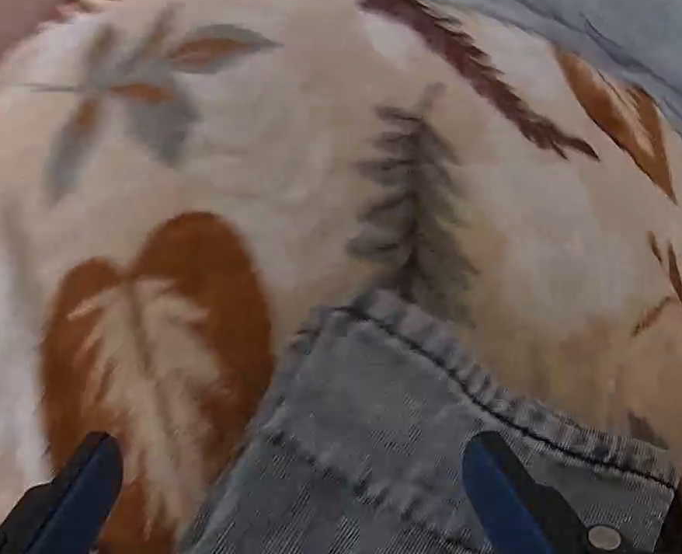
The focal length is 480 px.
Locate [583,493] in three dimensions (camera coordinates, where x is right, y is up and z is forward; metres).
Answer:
(0.095, -0.080, 0.151)

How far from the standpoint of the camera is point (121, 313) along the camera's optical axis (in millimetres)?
185

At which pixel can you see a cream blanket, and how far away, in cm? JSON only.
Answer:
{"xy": [219, 158], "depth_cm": 22.7}

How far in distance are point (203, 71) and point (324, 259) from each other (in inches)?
5.68

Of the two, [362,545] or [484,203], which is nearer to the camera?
[362,545]

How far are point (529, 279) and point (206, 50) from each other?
0.228 metres

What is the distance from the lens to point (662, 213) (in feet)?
0.833

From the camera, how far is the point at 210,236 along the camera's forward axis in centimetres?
20.7

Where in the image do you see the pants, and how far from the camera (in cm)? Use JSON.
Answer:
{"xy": [352, 517], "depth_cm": 14.6}

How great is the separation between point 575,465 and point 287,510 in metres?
0.110

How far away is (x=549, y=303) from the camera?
212 mm

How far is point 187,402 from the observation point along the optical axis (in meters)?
0.174

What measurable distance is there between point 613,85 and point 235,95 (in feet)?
0.931

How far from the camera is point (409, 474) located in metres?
0.153

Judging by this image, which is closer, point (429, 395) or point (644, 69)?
point (429, 395)

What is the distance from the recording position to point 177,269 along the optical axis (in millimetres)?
198

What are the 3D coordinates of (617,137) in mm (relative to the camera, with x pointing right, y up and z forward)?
(193, 97, 281)

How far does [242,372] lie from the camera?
18.2 cm

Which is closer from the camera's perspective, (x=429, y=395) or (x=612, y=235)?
(x=429, y=395)
